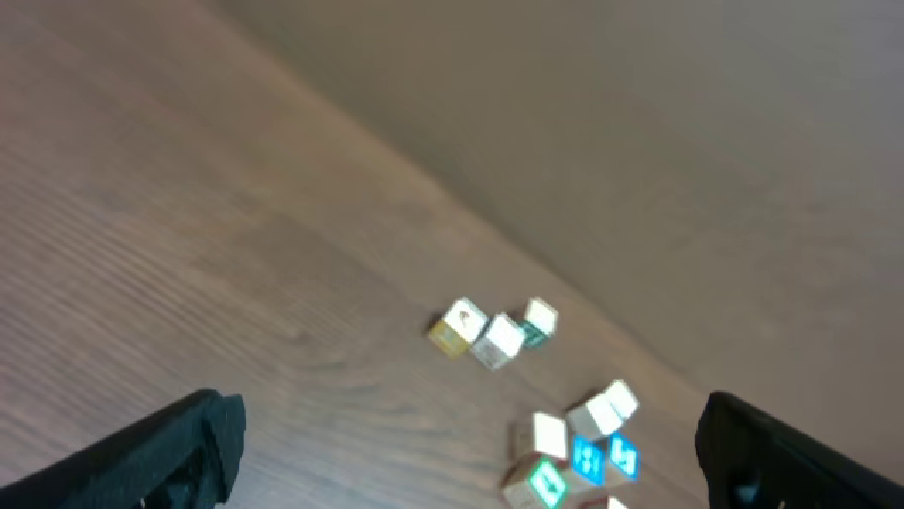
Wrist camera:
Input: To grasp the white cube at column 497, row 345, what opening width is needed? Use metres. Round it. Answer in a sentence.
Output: To fit around the white cube at column 497, row 345, the fingers should spread 0.05 meters.
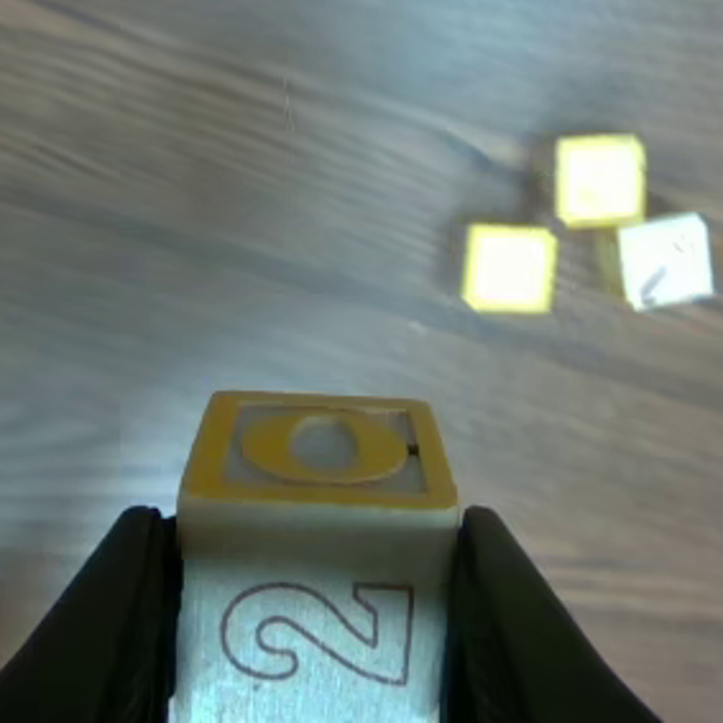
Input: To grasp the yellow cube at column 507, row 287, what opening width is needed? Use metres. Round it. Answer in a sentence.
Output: To fit around the yellow cube at column 507, row 287, the fingers should spread 0.03 meters.
